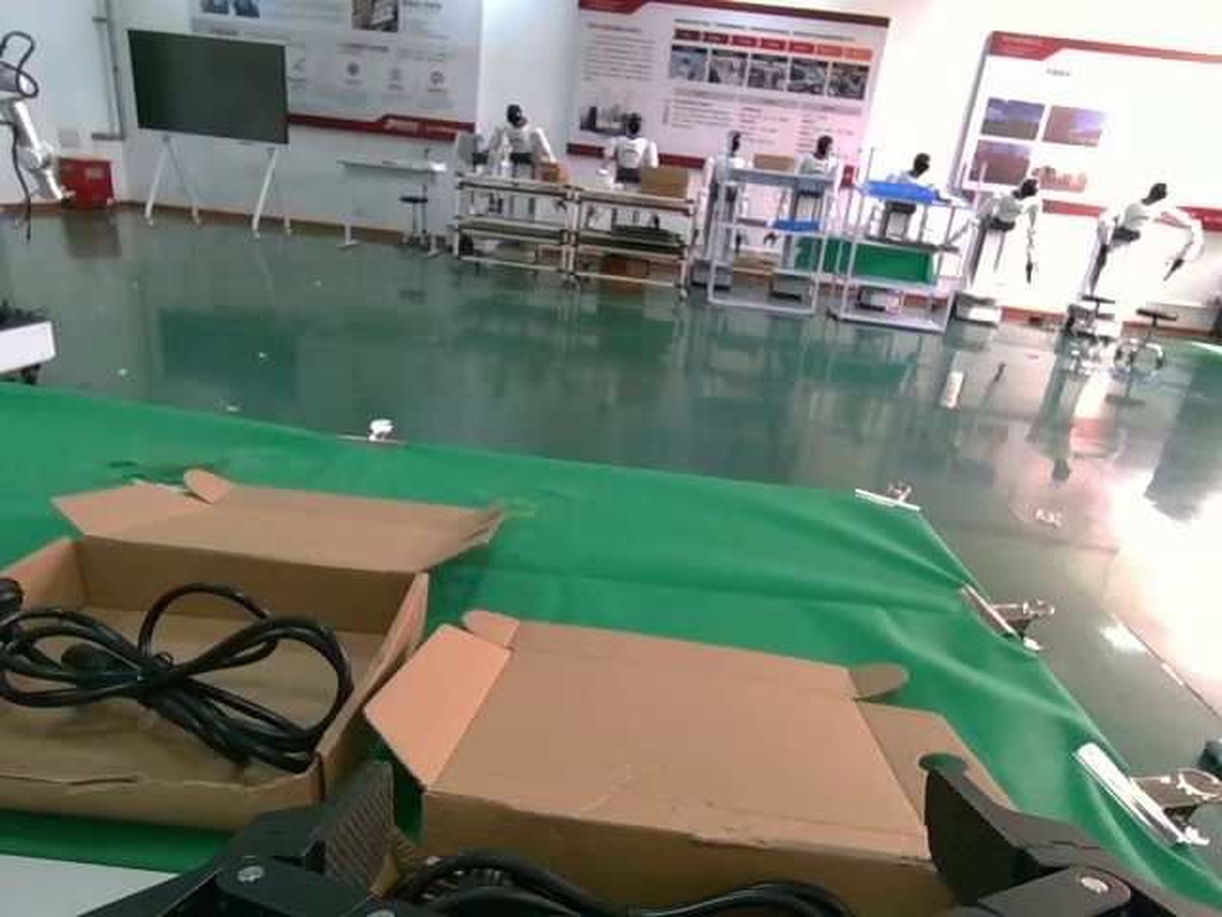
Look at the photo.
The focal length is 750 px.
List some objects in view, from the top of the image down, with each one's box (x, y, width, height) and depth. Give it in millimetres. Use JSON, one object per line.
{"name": "black display screen", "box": [128, 31, 160, 114], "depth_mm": 6403}
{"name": "humanoid robot", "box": [489, 105, 65, 75], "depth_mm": 6576}
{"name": "humanoid robot", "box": [600, 113, 59, 80], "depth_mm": 6510}
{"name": "humanoid robot", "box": [701, 130, 47, 128], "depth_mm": 6499}
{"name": "humanoid robot", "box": [874, 153, 69, 86], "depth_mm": 6321}
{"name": "red box", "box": [59, 159, 56, 51], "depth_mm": 6454}
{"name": "white table", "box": [338, 160, 109, 94], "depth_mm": 6677}
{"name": "humanoid robot", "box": [949, 178, 94, 118], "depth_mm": 6310}
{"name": "humanoid robot", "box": [1085, 181, 118, 113], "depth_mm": 6215}
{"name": "black stool", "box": [399, 195, 34, 55], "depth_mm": 6808}
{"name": "black stool", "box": [1115, 308, 63, 61], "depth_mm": 6326}
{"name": "white table", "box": [0, 321, 55, 53], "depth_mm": 2728}
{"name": "open cardboard box", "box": [0, 472, 502, 357], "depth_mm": 511}
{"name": "coiled black cable", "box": [0, 579, 353, 195], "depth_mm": 454}
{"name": "metal binder clip", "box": [960, 585, 96, 65], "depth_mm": 637}
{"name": "open cardboard box", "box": [367, 611, 637, 306], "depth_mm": 374}
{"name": "metal binder clip", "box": [1075, 743, 147, 103], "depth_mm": 440}

